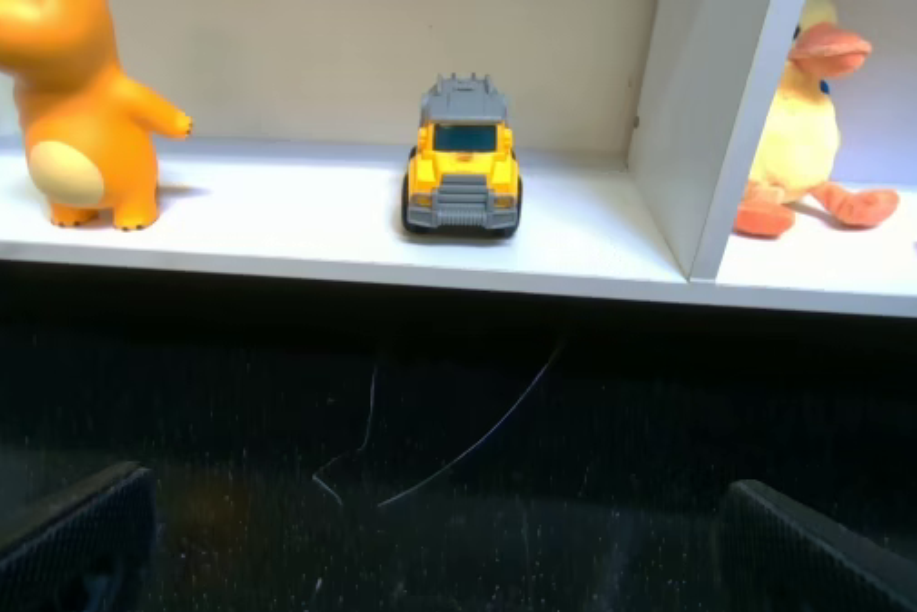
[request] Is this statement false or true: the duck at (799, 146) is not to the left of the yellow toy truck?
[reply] true
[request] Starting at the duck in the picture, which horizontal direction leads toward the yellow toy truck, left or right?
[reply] left
